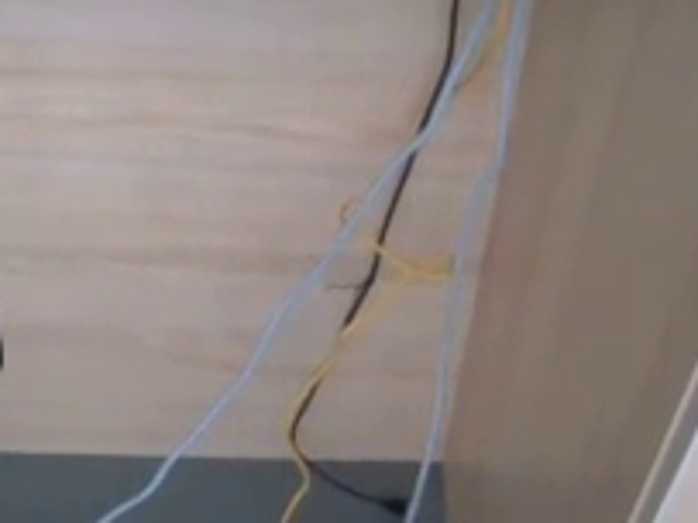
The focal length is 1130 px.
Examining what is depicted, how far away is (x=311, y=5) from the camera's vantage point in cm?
92.3

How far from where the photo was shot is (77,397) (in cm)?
124.2

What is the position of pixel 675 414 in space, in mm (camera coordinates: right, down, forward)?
(150, 70, 526)

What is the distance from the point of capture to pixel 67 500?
1.260m

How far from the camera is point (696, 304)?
19.95 inches

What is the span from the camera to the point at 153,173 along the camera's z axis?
1037mm

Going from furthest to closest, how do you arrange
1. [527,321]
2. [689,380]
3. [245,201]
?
[245,201]
[527,321]
[689,380]

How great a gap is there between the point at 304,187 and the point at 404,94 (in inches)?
5.08

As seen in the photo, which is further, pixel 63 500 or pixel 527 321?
pixel 63 500

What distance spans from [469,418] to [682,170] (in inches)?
23.60

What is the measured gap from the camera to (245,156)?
1.022m

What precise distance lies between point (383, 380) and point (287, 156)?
0.300 m

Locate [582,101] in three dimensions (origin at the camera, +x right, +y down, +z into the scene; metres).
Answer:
(0.147, -0.097, 0.735)

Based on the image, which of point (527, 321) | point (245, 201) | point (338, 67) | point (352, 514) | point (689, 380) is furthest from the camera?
point (352, 514)

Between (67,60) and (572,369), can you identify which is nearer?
(572,369)

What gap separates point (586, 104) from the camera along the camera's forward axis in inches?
28.52

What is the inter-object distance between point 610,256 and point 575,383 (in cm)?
9.7

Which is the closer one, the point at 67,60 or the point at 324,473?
the point at 67,60

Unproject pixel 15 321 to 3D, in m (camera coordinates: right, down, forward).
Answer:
(-0.331, 0.063, 1.175)

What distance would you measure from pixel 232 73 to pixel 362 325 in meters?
0.306

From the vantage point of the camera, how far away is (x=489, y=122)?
97.8cm

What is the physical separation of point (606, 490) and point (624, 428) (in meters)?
0.045

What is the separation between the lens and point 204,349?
3.887 feet
